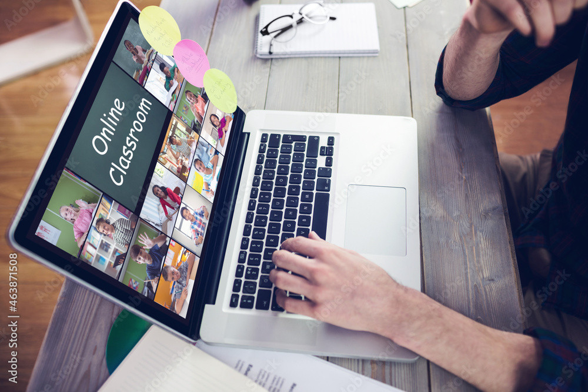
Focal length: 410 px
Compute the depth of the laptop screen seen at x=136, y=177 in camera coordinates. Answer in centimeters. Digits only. 49.8
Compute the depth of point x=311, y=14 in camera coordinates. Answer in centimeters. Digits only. 79.3
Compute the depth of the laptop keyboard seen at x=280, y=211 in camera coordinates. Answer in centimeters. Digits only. 61.6
